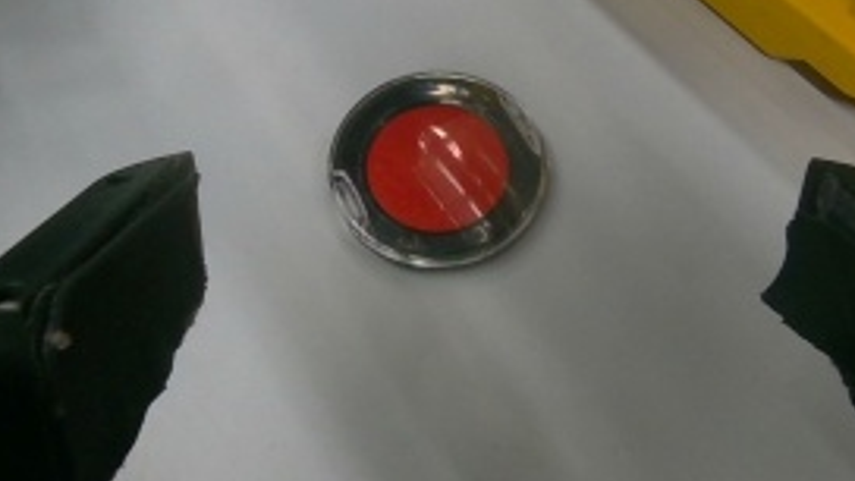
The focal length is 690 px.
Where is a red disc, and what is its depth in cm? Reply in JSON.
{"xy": [435, 149], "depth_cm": 19.7}
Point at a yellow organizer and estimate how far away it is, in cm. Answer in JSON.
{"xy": [806, 11], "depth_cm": 19.4}
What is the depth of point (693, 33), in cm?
22.2
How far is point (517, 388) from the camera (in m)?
0.172
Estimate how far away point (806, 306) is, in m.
0.088
